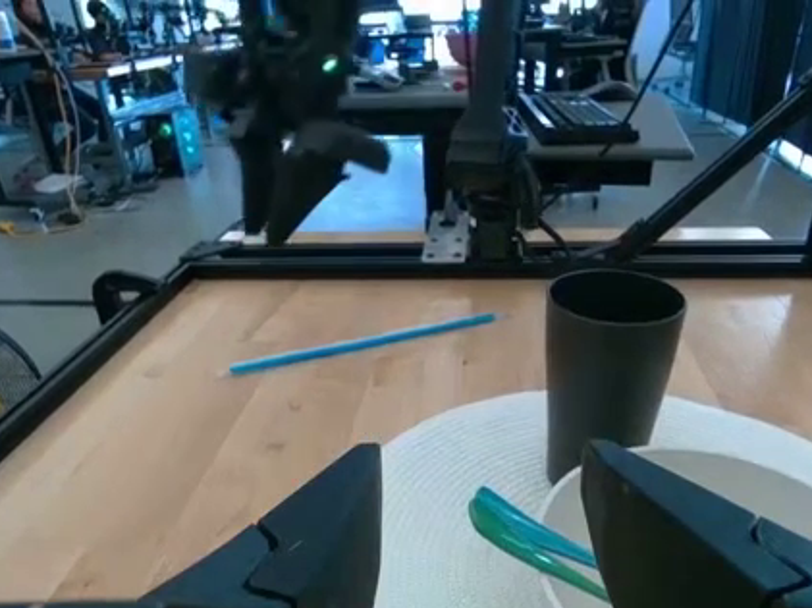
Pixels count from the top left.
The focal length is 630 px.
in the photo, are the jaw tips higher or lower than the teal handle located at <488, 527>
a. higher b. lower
a
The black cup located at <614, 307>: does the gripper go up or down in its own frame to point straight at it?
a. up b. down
b
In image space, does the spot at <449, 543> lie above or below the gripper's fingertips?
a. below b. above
a
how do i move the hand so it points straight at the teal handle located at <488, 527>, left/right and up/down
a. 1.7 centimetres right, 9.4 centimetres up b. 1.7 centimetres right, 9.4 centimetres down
b
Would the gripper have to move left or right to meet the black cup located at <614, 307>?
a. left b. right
b
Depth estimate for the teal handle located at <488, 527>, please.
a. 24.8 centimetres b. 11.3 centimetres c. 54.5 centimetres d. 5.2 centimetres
a
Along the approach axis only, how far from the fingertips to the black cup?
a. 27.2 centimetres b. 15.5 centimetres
a
